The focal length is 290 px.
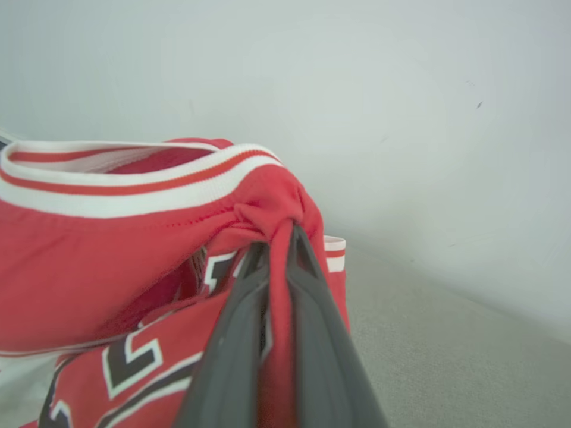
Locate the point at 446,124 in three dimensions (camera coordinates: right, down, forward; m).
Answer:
(0.255, -0.142, 0.461)

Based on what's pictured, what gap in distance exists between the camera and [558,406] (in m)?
0.41

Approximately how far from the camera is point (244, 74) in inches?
17.65

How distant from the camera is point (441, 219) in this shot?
0.58m

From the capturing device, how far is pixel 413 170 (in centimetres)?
52.0

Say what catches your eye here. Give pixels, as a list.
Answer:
- red garment (90,261)

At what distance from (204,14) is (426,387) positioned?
585 mm

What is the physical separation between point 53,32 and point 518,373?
91.0 cm

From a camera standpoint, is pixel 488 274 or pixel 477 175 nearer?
pixel 477 175

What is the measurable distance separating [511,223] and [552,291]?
0.947 feet

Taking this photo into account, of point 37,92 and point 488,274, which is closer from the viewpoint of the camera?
point 37,92

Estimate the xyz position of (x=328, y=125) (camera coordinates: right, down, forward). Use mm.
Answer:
(72, -148, 485)

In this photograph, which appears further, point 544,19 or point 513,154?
point 513,154

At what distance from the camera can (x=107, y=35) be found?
431 mm

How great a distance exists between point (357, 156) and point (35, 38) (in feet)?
1.87

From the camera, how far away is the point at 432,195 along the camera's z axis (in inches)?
21.65

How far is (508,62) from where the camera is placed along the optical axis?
39.5 cm

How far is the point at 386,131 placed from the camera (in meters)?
0.48
